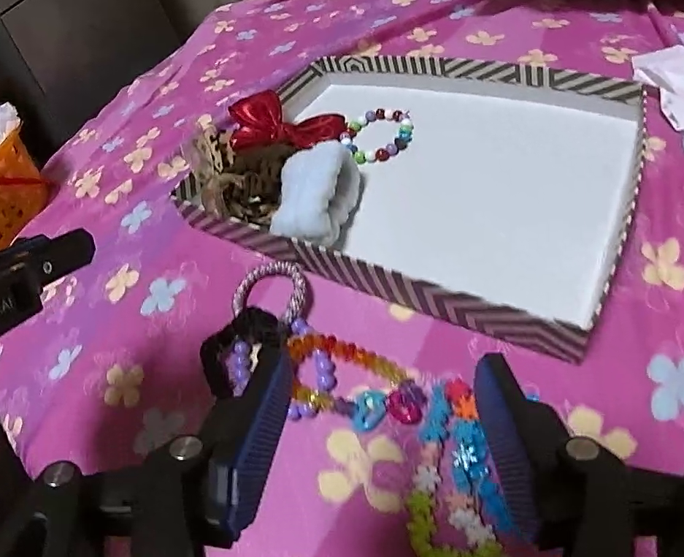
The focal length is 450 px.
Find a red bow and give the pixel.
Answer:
(282, 123)

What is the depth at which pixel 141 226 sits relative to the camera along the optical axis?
1.336 feet

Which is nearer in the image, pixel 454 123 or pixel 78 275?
pixel 454 123

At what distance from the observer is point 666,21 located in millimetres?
338

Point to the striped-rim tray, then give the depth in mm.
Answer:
(545, 324), 185 mm

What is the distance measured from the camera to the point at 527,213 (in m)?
0.269

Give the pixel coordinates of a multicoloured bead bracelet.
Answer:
(381, 134)

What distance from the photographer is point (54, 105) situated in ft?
3.477

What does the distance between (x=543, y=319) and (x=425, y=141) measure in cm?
21.0

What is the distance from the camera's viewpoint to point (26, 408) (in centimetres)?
30.5

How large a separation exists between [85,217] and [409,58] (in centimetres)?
39.9

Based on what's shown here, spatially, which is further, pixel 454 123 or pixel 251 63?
pixel 251 63

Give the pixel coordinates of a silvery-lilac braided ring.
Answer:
(271, 288)

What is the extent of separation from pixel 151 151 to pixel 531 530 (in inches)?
20.91

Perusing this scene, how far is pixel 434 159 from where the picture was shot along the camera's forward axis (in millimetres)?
329

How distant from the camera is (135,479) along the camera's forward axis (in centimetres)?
7.5

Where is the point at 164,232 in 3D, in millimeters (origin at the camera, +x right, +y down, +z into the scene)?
(-163, -39, 386)

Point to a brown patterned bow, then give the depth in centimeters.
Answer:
(239,186), 31.6 centimeters

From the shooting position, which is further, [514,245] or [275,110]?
[275,110]

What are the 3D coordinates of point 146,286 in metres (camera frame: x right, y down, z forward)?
(-0.163, 0.009, 0.347)

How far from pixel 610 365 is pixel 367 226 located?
0.599ft

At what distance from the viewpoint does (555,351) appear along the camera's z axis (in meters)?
0.201
